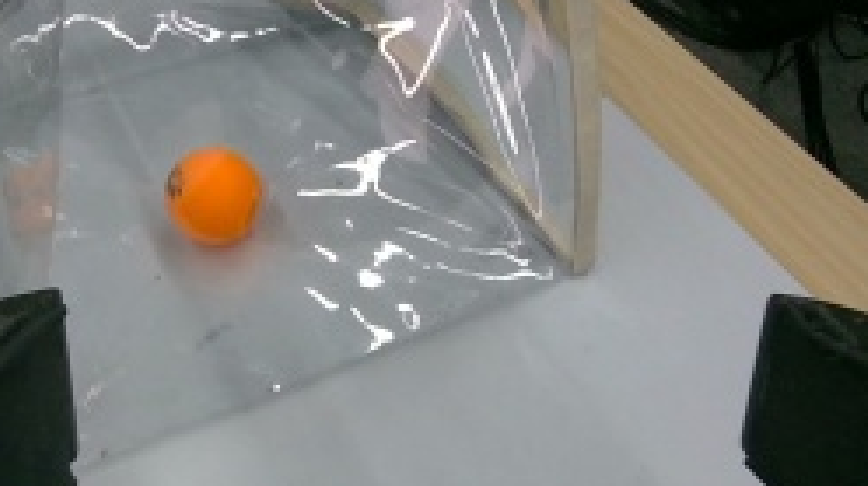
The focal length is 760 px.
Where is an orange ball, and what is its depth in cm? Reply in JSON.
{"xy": [215, 183], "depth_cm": 30.7}
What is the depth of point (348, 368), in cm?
30.0
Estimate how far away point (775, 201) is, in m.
0.394
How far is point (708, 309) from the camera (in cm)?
32.7
